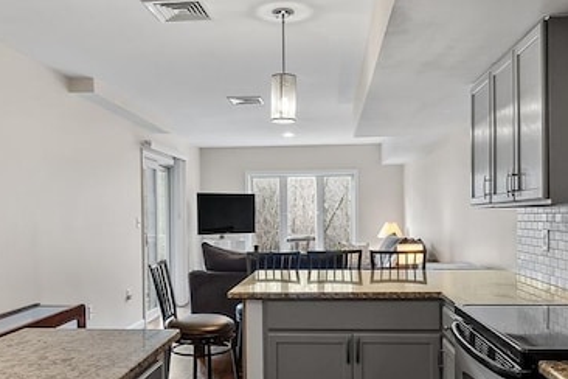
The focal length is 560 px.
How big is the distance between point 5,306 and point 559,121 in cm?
333

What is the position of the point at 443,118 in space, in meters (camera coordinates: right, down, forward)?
(1.30, -0.57, 4.51)

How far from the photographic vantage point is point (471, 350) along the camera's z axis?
6.23 ft

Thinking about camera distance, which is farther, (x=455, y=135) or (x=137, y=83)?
(x=455, y=135)

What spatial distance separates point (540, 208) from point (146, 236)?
4725mm

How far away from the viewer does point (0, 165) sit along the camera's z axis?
11.8ft

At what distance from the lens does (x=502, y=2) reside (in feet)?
6.61

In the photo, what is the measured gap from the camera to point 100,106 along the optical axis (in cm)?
508

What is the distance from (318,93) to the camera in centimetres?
503

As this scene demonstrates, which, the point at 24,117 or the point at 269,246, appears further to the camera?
the point at 269,246

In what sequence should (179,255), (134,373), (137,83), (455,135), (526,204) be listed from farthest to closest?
(179,255) → (455,135) → (137,83) → (526,204) → (134,373)

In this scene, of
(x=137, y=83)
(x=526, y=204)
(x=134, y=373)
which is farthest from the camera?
(x=137, y=83)

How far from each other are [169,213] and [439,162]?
12.6ft

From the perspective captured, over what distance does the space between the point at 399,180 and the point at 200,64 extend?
5589 millimetres

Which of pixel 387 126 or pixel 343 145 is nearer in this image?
pixel 387 126

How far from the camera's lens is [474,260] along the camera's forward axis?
4935 mm

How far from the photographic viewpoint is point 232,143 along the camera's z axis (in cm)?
869

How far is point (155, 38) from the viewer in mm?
3471

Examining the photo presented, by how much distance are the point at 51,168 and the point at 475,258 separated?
357 cm

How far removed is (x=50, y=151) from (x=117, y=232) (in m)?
1.45

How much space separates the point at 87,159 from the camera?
16.0 feet

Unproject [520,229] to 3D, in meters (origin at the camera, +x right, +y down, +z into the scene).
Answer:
(1.48, 0.25, 3.40)

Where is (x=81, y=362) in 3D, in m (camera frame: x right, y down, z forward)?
(-0.55, 0.48, 1.54)
